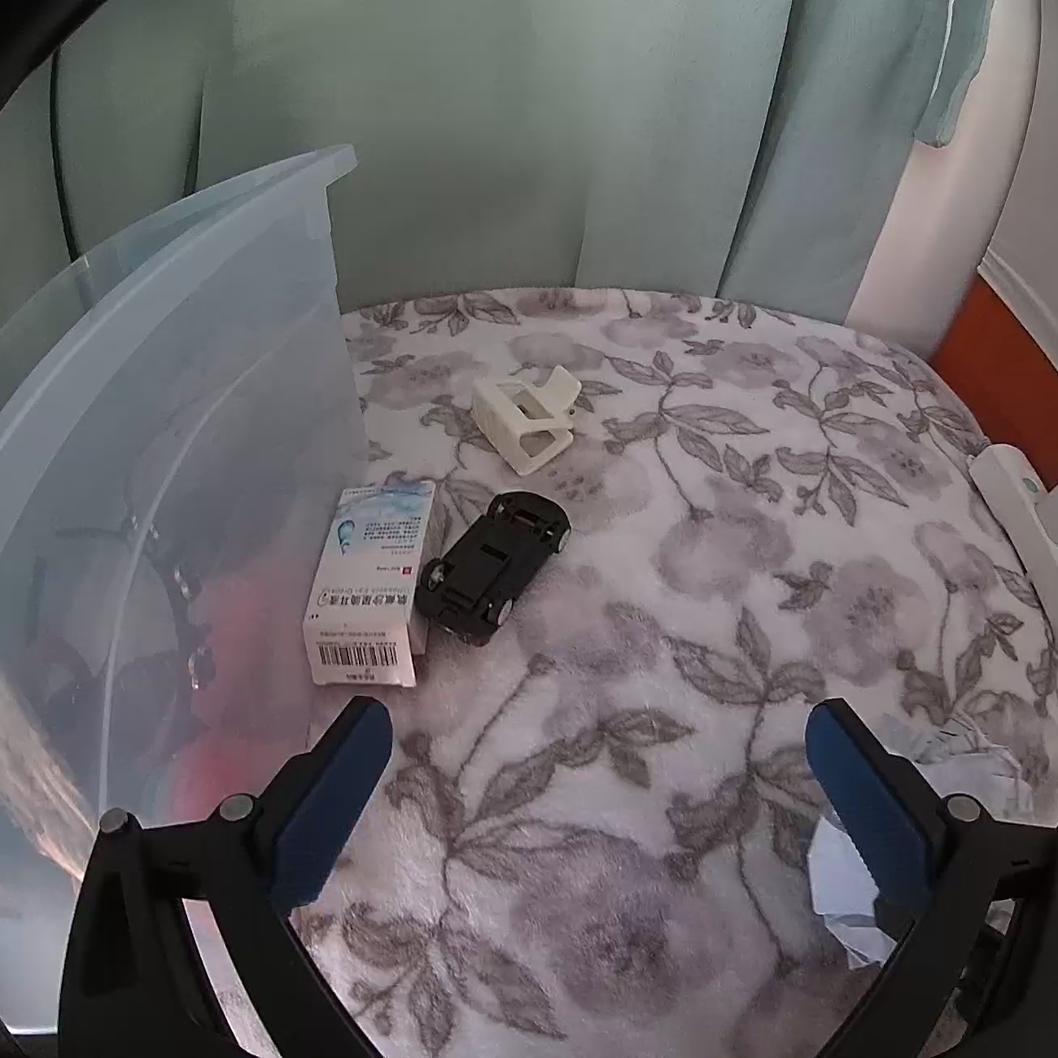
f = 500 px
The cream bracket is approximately 5 cm in width.
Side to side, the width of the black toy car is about 3 cm.
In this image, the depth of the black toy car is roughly 18 cm.
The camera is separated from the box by 17 cm.
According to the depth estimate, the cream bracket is 23 cm from the camera.
